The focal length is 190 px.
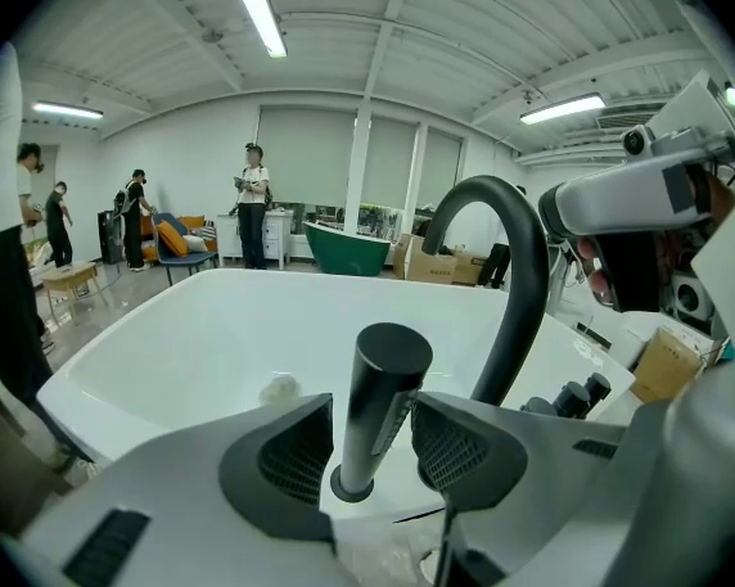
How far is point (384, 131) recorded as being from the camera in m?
2.554

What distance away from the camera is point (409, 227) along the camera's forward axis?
311.9 cm

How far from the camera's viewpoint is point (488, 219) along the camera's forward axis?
3.142 m

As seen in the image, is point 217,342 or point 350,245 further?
point 350,245

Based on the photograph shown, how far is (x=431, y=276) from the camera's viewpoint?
2.670 meters

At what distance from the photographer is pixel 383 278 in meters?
2.748

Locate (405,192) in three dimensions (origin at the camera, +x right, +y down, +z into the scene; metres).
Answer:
(0.616, -1.678, 2.969)

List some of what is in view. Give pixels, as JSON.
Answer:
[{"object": "spout", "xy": [518, 280]}]

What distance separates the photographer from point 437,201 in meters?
3.089

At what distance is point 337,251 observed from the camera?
2.390 m

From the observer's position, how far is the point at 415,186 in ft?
9.389

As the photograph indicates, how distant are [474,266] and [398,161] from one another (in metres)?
2.075

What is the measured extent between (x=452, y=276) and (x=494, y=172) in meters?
2.200

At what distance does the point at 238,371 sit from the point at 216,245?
279.6cm

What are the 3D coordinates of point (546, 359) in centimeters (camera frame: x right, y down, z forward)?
(73.4, 26.4, 59.6)

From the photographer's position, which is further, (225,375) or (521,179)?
(521,179)

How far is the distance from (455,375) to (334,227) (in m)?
2.811

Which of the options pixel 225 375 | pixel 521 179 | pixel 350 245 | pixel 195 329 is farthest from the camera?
pixel 521 179
